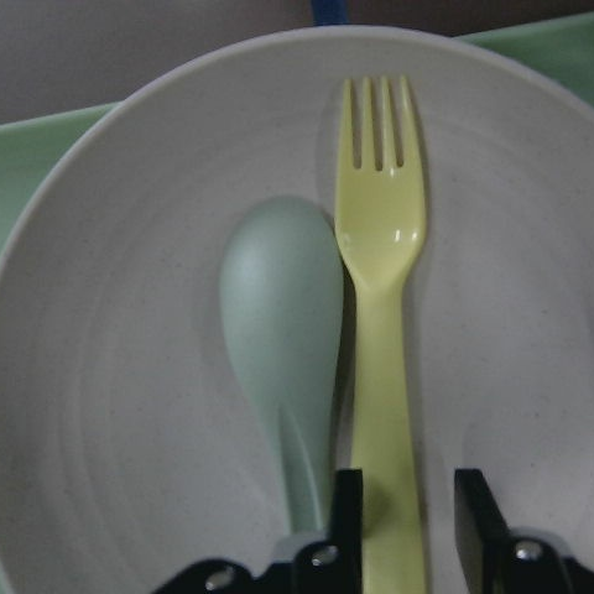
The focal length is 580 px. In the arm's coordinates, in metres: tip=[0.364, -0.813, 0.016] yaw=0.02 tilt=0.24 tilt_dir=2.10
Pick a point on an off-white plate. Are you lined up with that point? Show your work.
Off-white plate: at (585, 311)
Spot straight below the gripper: (408, 504)
Offset right in the image ~ 0.050 m
Offset up in the image ~ 0.053 m
Image right, in the arm's axes = (cos(yaw), sin(yaw)) = (cos(0.02), sin(0.02)) = (1.000, 0.020)
Image up, in the arm's axes = (-sin(yaw), cos(yaw)) = (-0.020, 1.000)
Move = offset right * image right + offset up * image up = 0.050 * (1.000, 0.020) + 0.053 * (-0.020, 1.000) = (0.049, 0.054) m
Goal = tip + move = (0.364, -0.813) + (0.049, 0.054) = (0.413, -0.759) m
Distance to move = sqrt(0.049**2 + 0.054**2) = 0.073 m
Lined up (within 0.02 m)? 0.073 >= 0.02, so no
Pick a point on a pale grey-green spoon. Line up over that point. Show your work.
Pale grey-green spoon: at (282, 311)
Spot straight below the gripper: (408, 504)
Offset right in the image ~ -0.033 m
Offset up in the image ~ 0.055 m
Image right, in the arm's axes = (cos(yaw), sin(yaw)) = (cos(0.02), sin(0.02)) = (1.000, 0.020)
Image up, in the arm's axes = (-sin(yaw), cos(yaw)) = (-0.020, 1.000)
Move = offset right * image right + offset up * image up = -0.033 * (1.000, 0.020) + 0.055 * (-0.020, 1.000) = (-0.034, 0.054) m
Goal = tip + move = (0.364, -0.813) + (-0.034, 0.054) = (0.330, -0.759) m
Distance to move = sqrt((-0.034)**2 + 0.054**2) = 0.064 m
Lined up to begin with (within 0.02 m)? 0.064 >= 0.02, so no
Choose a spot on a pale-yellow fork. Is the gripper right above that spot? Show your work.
Pale-yellow fork: at (381, 236)
Spot straight below the gripper: (408, 504)
Offset right in the image ~ -0.005 m
Offset up in the image ~ 0.076 m
Image right, in the arm's axes = (cos(yaw), sin(yaw)) = (cos(0.02), sin(0.02)) = (1.000, 0.020)
Image up, in the arm's axes = (-sin(yaw), cos(yaw)) = (-0.020, 1.000)
Move = offset right * image right + offset up * image up = -0.005 * (1.000, 0.020) + 0.076 * (-0.020, 1.000) = (-0.007, 0.076) m
Goal = tip + move = (0.364, -0.813) + (-0.007, 0.076) = (0.357, -0.737) m
Distance to move = sqrt((-0.007)**2 + 0.076**2) = 0.076 m
Lined up (within 0.02 m)? 0.076 >= 0.02, so no
